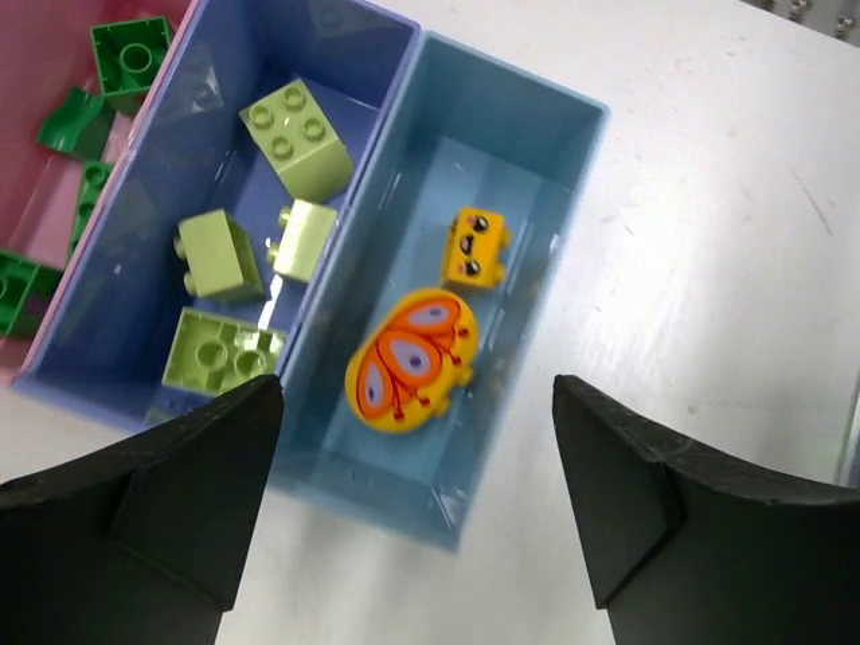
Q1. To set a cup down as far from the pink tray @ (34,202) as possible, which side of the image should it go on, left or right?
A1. Right

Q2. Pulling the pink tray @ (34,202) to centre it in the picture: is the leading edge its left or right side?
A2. Right

